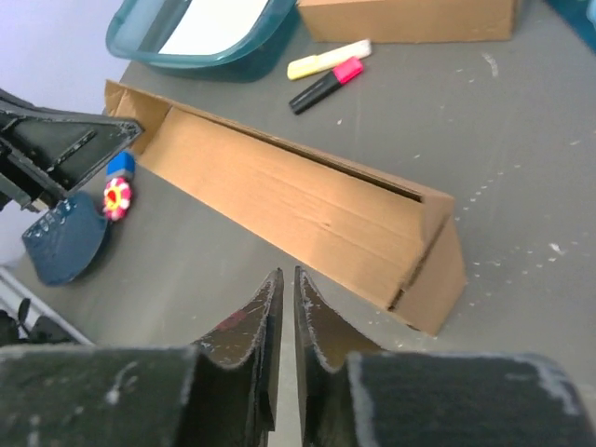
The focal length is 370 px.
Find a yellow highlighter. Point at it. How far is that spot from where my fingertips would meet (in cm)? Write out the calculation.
Where the fingertips would meet: at (288, 276), depth ≈ 14.9 cm
Yellow highlighter: at (313, 64), depth ≈ 49.7 cm
Ahead = object depth - fingertip depth = 49.7 - 14.9 = 34.8 cm
Right of the fingertips ≈ 2.5 cm
Down from the fingertips ≈ -24.2 cm
Distance = √(ahead² + right² + down²) = √(34.8² + 2.5² + (-24.2)²) = 42.5 cm
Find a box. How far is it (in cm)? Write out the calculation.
Location: (331, 20)
Edge pixels: (304, 21), (514, 21)
Span in the image = 514 - 304 = 210 px
Real span ≈ 25.7 cm
Depth = focal length × real span / span in the image = 370 × 25.7 / 210 = 45.3 cm
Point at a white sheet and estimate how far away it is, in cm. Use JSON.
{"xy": [214, 25], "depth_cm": 58.4}
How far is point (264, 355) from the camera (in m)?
0.072
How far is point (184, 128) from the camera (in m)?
0.303
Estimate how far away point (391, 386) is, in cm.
3.2
